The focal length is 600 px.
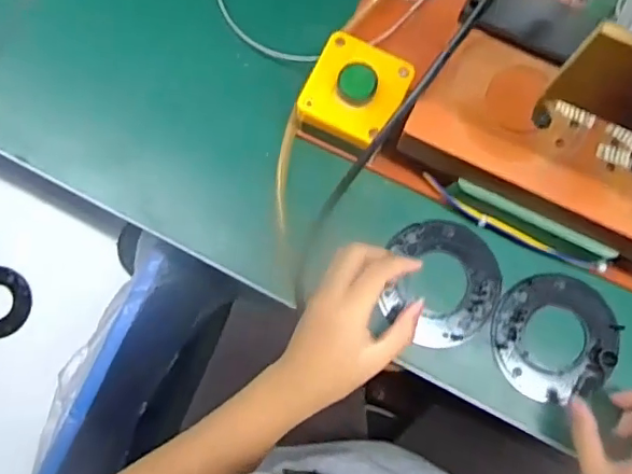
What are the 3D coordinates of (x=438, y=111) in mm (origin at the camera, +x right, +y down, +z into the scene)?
(82, -84, 403)

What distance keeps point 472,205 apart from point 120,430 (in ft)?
1.633

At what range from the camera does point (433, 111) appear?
402 mm

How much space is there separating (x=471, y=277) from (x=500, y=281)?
22mm

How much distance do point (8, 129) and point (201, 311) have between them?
327mm

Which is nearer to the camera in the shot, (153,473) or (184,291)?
(153,473)

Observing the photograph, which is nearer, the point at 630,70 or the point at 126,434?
the point at 630,70

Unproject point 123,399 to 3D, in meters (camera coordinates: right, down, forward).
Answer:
(-0.215, 0.180, 0.671)

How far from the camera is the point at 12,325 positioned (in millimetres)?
809

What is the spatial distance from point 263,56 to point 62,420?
16.38 inches

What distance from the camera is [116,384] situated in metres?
0.645

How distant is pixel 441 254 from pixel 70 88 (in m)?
0.335

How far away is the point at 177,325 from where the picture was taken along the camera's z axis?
702mm

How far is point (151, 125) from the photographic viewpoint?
0.501 m

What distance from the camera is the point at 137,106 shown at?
50.3cm

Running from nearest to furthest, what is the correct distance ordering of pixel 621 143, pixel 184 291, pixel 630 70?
pixel 630 70 < pixel 621 143 < pixel 184 291

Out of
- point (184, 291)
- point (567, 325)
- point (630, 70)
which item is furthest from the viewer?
point (184, 291)

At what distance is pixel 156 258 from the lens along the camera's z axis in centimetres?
63.7

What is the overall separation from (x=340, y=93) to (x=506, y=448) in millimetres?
409

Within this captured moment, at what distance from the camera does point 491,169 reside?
402 millimetres

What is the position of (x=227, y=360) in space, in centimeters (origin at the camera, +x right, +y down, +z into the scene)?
(-9.5, 13.3, 65.0)

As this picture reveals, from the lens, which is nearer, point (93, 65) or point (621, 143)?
point (621, 143)

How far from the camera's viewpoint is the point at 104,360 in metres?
0.628
